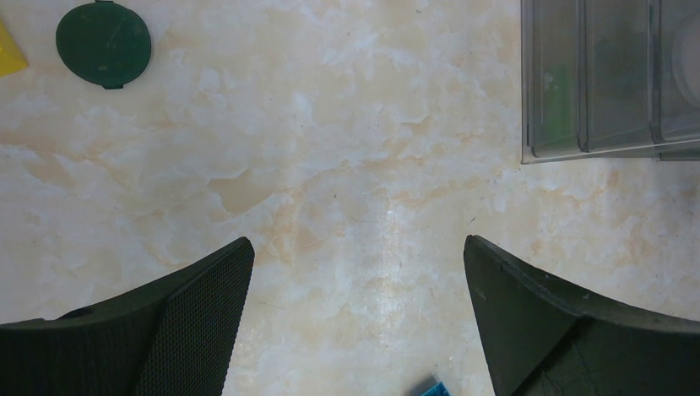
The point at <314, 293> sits 27.3cm from the camera.
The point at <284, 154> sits 26.6cm from the camera.
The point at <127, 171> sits 23.9cm from the camera.
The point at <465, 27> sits 30.6cm from the camera.
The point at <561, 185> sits 33.4cm from the camera.
